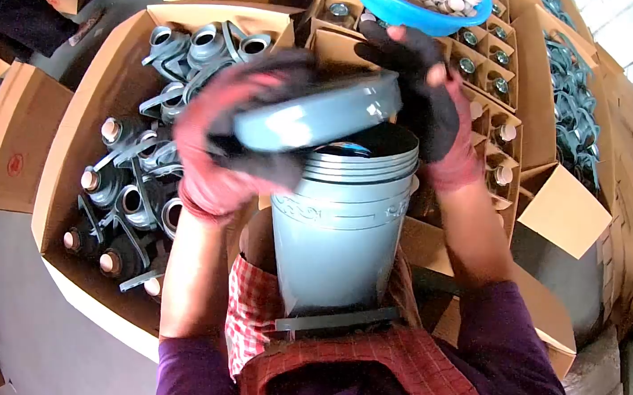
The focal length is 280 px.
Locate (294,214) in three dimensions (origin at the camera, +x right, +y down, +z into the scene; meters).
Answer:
(-0.016, 0.013, 0.209)

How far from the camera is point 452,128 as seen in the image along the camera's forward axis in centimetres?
20.9

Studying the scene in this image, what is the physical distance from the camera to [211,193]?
7.29 inches

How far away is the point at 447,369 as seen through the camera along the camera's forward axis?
0.642ft

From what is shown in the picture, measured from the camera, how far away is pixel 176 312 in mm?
241

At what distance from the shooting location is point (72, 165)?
0.456m

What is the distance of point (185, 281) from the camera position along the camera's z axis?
0.772 feet

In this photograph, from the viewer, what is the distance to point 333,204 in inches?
7.79

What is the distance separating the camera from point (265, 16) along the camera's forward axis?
0.511 m

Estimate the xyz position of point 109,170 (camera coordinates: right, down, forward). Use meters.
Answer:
(-0.484, -0.070, 0.517)

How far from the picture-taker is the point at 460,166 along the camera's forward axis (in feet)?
0.792
